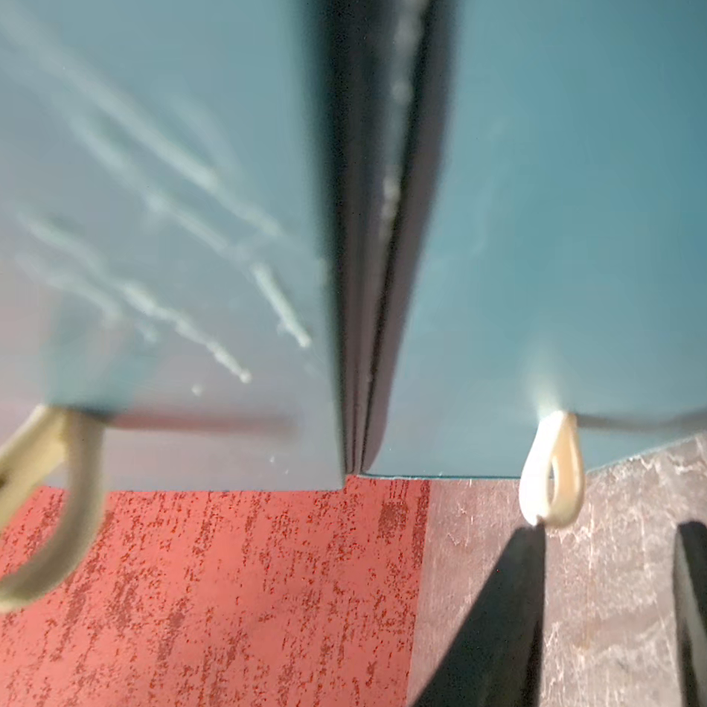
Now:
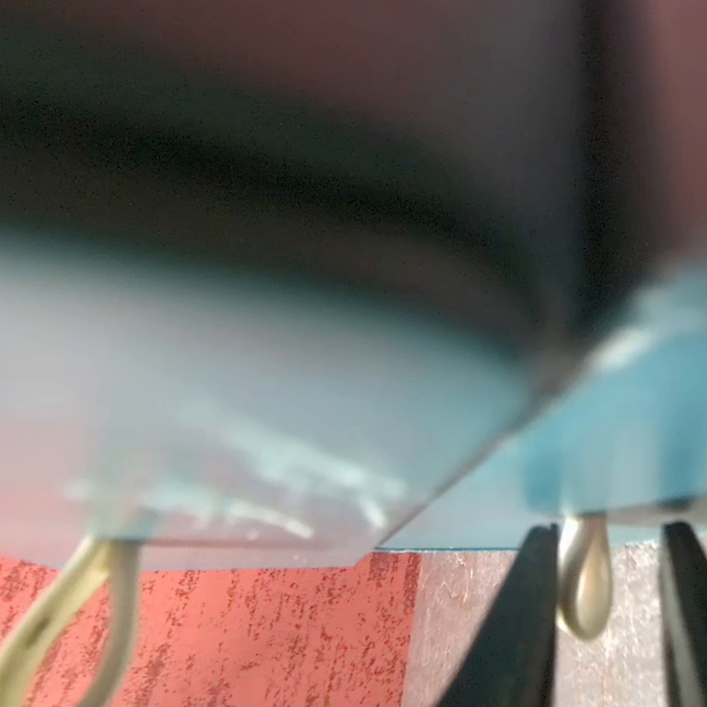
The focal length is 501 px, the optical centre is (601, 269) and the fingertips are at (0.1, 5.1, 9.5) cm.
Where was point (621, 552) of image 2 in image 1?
[603, 471]
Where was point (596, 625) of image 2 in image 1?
[567, 510]
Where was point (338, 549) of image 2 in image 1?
[305, 437]
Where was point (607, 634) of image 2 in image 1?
[589, 544]
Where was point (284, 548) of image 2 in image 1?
[250, 433]
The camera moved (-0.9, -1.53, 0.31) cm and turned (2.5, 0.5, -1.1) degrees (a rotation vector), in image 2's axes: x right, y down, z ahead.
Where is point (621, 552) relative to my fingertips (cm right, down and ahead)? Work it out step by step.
Match in image 1: (603, 471)
Lens distortion: small, but non-square pixels can throw off triangulation
Estimated depth ≈ 16.3 cm
Right of the camera ≈ 0.7 cm
Down from the camera ≈ 8.6 cm
Offset = (right, down, depth) - fingertips = (0.7, 8.6, 16.3) - (0.1, 5.1, 9.5) = (0.6, 3.5, 6.8) cm
Between the fingers? no
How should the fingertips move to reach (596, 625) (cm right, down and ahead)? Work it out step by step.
Match in image 1: (567, 510)
Lens distortion: small
Corrected for the turn = (567, 510) rotated by (-2.5, -0.5, 1.1) degrees = (557, 537)
Parallax in y = 537 - 625 = -88 px
Pixels from centre = 537 - 269 = 268 px
Depth = (focal length · move down - pixels from centre · move ahead) / parallax = (501 · (-1.53) - 268 · 0.31) / (-88) = (-766.53 - 83.08) / (-88) = -849.61 / (-88) = 9.7 cm
Right of the camera ≈ -0.1 cm
Down from the camera ≈ 6.4 cm
Offset = (right, down, depth) - fingertips = (-0.1, 6.4, 9.7) - (0.1, 5.1, 9.5) = (-0.2, 1.3, 0.2) cm
Between the fingers? maybe
